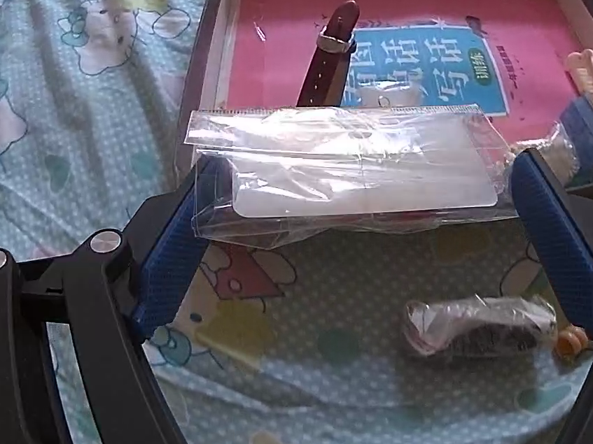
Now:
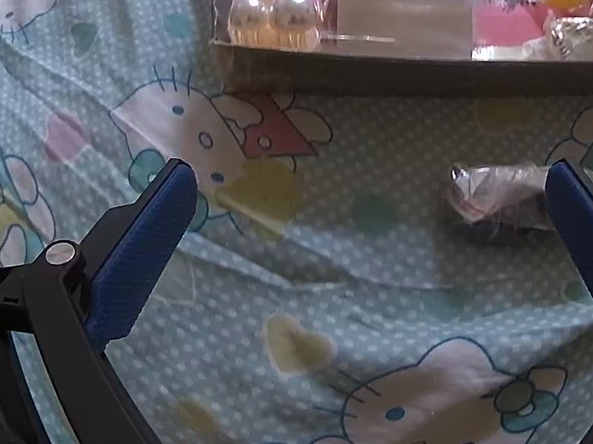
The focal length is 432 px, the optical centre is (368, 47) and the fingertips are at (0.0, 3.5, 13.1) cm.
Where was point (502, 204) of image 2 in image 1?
[453, 338]
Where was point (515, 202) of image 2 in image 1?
[466, 334]
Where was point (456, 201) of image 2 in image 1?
[411, 337]
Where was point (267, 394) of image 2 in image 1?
out of view
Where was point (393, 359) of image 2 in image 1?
out of view
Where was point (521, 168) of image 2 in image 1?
[472, 305]
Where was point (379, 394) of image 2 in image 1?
out of view
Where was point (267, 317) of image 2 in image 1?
[252, 434]
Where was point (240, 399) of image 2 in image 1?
out of view
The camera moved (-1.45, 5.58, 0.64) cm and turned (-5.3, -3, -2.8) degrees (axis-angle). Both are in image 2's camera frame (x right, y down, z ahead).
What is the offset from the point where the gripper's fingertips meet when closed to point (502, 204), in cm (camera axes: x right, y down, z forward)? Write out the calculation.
Same point in image 1: (453, 338)
Lens distortion: too large to triangulate
Estimated depth ≈ 16.7 cm
Right of the camera ≈ 5.6 cm
Down from the camera ≈ 6.6 cm
Offset = (right, down, depth) - fingertips = (5.6, 6.6, 16.7) - (0.0, 3.5, 13.1) = (5.6, 3.1, 3.6) cm
Between the fingers? no
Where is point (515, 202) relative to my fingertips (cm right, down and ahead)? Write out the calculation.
Same point in image 1: (466, 334)
Lens distortion: too large to triangulate
Estimated depth ≈ 16.7 cm
Right of the camera ≈ 6.2 cm
Down from the camera ≈ 6.6 cm
Offset = (right, down, depth) - fingertips = (6.2, 6.6, 16.7) - (0.0, 3.5, 13.1) = (6.2, 3.1, 3.6) cm
Between the fingers? no
